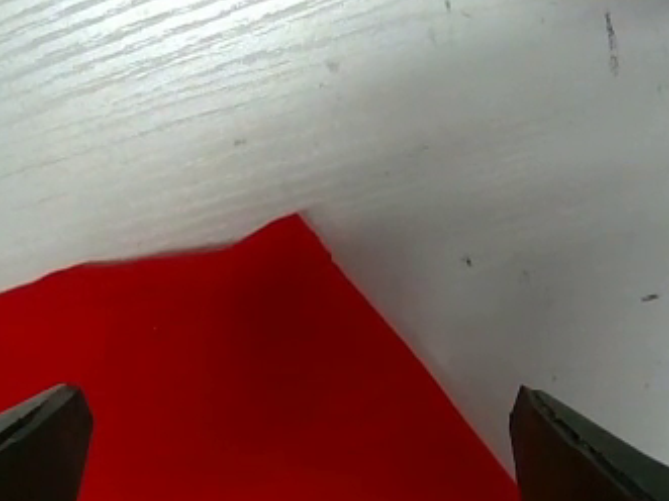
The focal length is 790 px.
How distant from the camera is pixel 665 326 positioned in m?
0.22

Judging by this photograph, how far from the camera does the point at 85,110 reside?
8.28 inches

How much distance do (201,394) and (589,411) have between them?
114 millimetres

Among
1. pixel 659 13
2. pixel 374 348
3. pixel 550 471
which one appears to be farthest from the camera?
pixel 374 348

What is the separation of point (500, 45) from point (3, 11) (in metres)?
0.12

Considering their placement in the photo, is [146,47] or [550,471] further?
[146,47]

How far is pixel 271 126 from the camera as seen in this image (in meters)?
0.21

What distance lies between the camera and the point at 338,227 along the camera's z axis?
0.709 ft

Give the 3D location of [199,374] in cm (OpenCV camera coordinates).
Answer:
(-3.9, 3.6, 22.8)

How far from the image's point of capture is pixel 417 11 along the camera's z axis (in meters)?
0.20

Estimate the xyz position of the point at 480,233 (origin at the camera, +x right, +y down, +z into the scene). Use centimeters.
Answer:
(3.9, -0.4, 21.5)

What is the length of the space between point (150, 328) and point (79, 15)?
8.5cm

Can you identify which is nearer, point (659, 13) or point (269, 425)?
point (659, 13)

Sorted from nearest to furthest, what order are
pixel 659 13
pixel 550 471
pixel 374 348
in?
pixel 550 471 → pixel 659 13 → pixel 374 348

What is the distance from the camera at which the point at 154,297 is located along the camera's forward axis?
0.22 meters

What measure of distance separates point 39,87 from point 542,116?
130mm

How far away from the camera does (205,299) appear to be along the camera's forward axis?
0.22 m

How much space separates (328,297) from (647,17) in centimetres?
10.8

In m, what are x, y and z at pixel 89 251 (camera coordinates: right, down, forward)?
(-0.068, 0.001, 0.221)

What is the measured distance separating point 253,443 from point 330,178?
0.08 m

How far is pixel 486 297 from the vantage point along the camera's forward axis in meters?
0.22

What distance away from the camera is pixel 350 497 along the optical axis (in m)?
0.24

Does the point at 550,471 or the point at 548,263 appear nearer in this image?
the point at 550,471
